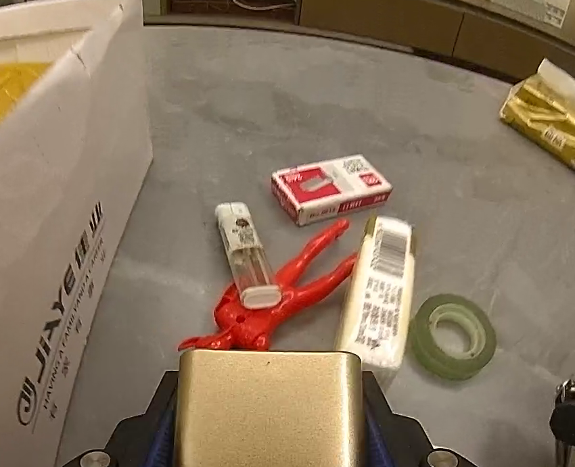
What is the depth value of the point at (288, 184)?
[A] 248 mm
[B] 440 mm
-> [A] 248 mm
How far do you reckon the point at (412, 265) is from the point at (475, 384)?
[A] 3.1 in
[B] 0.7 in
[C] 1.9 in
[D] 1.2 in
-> [A] 3.1 in
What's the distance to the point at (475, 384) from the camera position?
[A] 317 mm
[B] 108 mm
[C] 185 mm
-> [C] 185 mm
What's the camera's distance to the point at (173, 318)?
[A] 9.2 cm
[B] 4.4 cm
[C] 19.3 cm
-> [C] 19.3 cm
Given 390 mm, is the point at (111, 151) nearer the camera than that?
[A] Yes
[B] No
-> [A] Yes
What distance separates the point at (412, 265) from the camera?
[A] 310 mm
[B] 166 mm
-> [B] 166 mm
